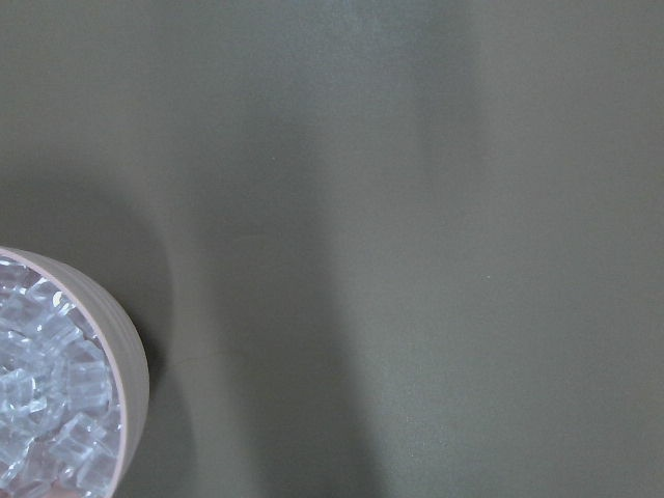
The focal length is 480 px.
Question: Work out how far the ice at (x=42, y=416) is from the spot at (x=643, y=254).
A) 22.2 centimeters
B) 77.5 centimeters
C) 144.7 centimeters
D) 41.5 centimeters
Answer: D) 41.5 centimeters

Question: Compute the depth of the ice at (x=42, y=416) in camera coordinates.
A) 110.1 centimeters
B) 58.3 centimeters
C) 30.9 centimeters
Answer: C) 30.9 centimeters

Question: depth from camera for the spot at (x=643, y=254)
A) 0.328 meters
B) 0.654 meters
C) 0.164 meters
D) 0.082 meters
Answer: A) 0.328 meters

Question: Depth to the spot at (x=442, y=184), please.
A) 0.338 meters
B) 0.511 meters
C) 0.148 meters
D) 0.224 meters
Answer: A) 0.338 meters

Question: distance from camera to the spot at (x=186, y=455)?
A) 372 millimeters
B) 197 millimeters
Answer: A) 372 millimeters

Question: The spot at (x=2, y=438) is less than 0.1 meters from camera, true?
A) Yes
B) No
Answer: B) No

